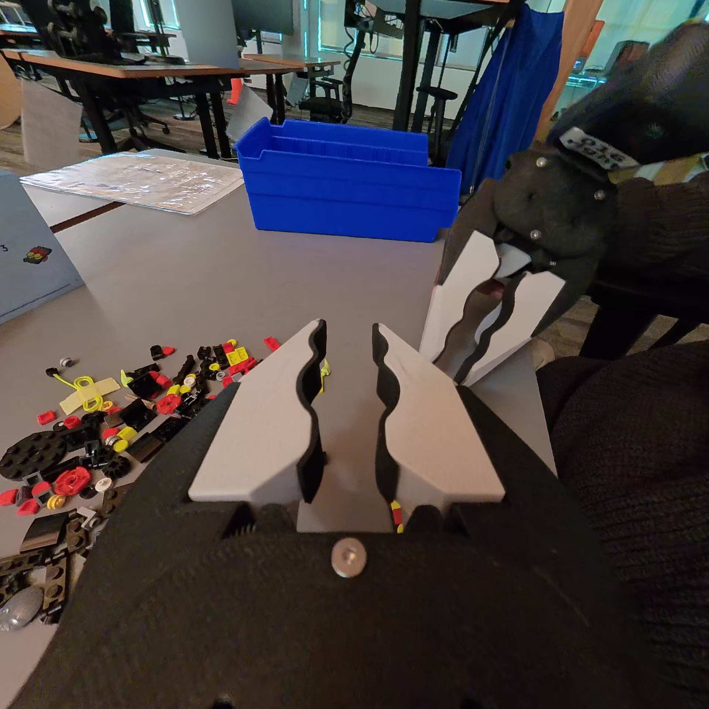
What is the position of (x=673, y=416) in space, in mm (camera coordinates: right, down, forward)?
(191, 37, 178)

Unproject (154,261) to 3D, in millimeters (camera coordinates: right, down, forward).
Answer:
(-237, -110, 352)

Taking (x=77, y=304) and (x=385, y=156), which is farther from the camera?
(x=385, y=156)

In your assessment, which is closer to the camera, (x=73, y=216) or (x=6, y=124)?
(x=6, y=124)

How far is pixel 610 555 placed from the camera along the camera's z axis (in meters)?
0.150

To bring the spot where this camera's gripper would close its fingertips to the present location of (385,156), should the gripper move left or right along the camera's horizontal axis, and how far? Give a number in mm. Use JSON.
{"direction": "right", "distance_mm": 56}

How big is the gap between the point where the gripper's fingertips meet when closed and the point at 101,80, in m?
2.625

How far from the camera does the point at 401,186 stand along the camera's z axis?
0.386 meters

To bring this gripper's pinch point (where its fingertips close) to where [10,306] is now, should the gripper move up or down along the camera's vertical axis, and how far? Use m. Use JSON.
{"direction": "up", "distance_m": 0.028}

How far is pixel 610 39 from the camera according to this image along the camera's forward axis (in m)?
3.826

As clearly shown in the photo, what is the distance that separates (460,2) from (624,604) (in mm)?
1785

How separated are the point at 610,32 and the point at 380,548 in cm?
645.6

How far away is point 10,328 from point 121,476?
0.654 feet

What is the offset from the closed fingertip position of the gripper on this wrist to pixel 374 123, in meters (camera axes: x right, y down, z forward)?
(0.320, -3.651, 4.576)

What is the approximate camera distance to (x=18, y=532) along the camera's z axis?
16.0 centimetres

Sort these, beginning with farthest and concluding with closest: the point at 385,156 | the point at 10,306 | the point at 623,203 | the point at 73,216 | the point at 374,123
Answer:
the point at 374,123, the point at 385,156, the point at 73,216, the point at 623,203, the point at 10,306

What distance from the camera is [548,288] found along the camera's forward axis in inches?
7.54

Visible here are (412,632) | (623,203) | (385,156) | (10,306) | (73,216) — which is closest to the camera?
(412,632)

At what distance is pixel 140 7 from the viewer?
4589 millimetres

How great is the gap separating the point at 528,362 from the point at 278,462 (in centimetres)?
29.0

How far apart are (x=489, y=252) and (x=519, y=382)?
13.6cm

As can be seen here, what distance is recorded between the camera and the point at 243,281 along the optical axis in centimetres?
34.1

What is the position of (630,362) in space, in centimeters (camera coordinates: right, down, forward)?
(21.6, 0.6, 23.2)

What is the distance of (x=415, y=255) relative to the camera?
1.388 feet

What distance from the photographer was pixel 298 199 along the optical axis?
398mm

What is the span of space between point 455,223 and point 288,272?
0.224 meters

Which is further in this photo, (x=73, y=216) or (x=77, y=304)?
(x=73, y=216)
